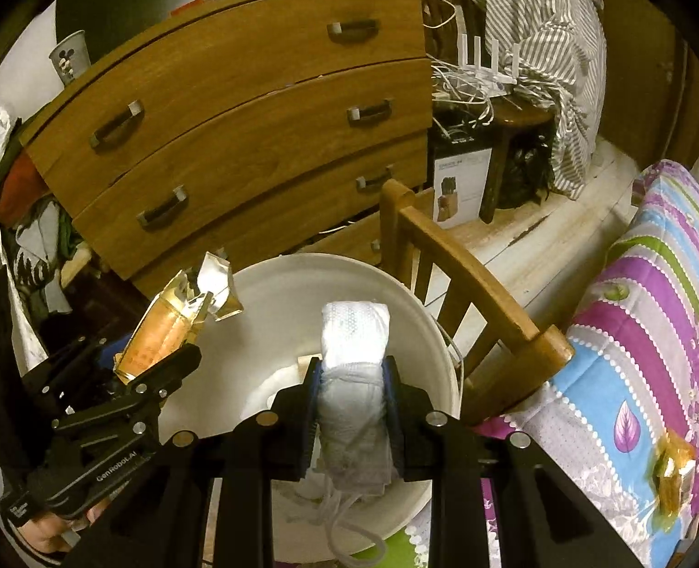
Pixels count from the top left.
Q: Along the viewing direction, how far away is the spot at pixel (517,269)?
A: It's 30.4 in away.
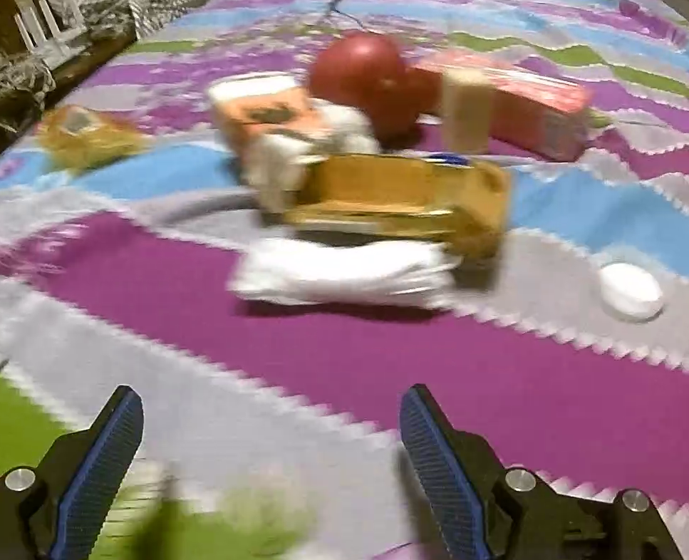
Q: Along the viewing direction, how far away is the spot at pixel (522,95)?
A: It's 9.4 in away.
